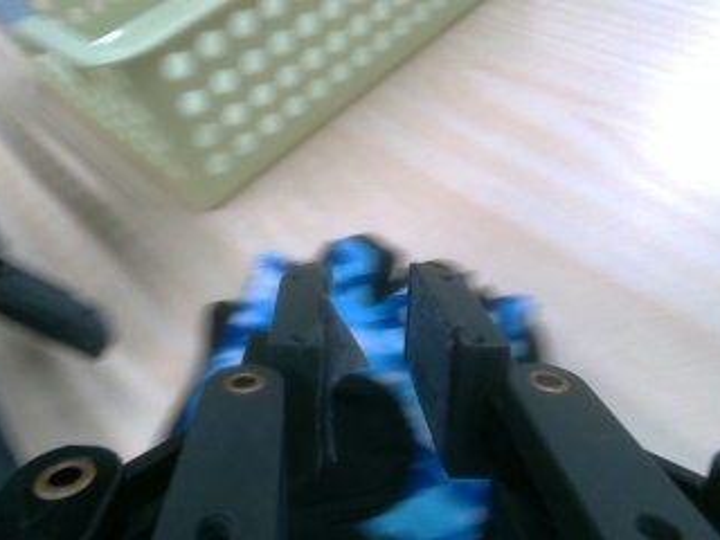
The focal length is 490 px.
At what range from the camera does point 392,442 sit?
0.405ft

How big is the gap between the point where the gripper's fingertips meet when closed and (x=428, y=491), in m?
0.054

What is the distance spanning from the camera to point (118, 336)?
0.187 meters

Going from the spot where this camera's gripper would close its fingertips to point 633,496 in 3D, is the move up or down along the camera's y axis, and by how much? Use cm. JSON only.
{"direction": "down", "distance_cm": 1.7}

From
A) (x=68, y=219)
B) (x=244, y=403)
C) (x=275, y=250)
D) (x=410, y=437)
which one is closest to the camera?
(x=244, y=403)

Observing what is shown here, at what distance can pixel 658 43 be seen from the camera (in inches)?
10.04

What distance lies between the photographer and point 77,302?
0.153m

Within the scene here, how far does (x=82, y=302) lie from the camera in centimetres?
15.4

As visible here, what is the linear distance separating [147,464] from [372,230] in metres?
0.152

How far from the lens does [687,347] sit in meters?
0.166

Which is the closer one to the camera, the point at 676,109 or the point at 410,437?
the point at 410,437

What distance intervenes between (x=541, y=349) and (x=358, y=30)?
0.159 metres

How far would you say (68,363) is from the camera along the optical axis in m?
0.181

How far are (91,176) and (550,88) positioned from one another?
0.767 feet

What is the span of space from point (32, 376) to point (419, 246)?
16.0 centimetres

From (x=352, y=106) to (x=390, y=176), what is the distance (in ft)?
0.177

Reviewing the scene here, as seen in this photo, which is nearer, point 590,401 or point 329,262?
point 590,401

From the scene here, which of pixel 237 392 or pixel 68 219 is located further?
pixel 68 219

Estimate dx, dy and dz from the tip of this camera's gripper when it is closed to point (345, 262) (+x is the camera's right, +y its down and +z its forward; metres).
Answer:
(-0.005, -0.009, 0.052)

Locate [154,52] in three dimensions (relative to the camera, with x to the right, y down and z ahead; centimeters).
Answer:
(-6.6, -7.0, 15.2)

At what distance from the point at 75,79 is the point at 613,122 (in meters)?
0.240

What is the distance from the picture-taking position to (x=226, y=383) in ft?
0.222

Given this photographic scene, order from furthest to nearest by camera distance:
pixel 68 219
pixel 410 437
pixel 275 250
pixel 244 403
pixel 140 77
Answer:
pixel 68 219 → pixel 275 250 → pixel 140 77 → pixel 410 437 → pixel 244 403

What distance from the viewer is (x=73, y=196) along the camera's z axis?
9.23 inches

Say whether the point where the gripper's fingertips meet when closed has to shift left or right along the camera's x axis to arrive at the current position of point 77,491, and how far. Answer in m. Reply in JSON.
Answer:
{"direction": "left", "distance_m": 0.032}

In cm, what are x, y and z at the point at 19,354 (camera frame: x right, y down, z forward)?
(-13.8, 3.4, 18.6)

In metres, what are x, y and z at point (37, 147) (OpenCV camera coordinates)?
(-0.182, -0.069, 0.260)
